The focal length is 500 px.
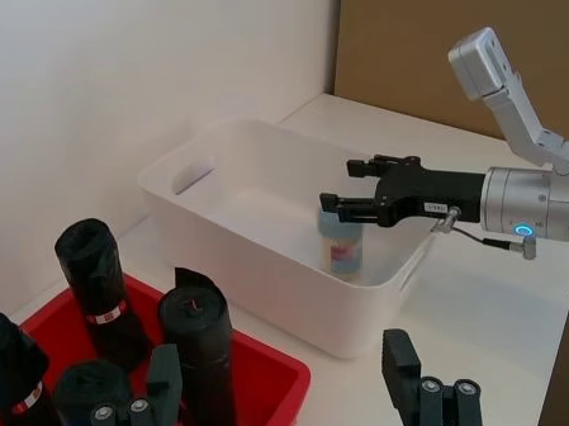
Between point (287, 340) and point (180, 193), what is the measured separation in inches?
8.88

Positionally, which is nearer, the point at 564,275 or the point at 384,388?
the point at 384,388

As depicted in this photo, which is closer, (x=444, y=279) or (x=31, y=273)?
(x=31, y=273)

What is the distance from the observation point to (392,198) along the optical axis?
0.46 m

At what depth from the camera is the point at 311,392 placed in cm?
46.8

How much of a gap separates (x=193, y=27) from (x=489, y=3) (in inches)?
18.14

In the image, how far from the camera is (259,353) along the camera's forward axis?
1.373 ft

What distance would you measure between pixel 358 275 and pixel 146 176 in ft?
0.87

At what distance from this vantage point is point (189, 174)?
61.6cm

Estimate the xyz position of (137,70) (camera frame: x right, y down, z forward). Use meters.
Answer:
(-0.171, -0.166, 0.566)

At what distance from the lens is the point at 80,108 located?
20.34 inches

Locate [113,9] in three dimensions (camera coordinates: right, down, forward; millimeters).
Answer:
(-181, -216, 510)

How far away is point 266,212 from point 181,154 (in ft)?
0.47

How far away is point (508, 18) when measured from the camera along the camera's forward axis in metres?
0.76

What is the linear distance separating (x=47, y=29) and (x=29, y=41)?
2.1cm

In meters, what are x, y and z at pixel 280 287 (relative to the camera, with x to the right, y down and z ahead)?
(-0.004, 0.069, 0.474)

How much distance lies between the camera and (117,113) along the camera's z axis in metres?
0.56

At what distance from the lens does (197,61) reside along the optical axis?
650 mm

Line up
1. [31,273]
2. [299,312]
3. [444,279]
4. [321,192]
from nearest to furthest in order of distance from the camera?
[299,312], [31,273], [444,279], [321,192]

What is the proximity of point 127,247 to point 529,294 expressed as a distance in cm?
47.5

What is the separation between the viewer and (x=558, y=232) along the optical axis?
1.355 ft

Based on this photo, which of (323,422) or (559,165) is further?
(323,422)

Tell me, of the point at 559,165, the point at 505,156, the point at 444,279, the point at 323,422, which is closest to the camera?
the point at 559,165
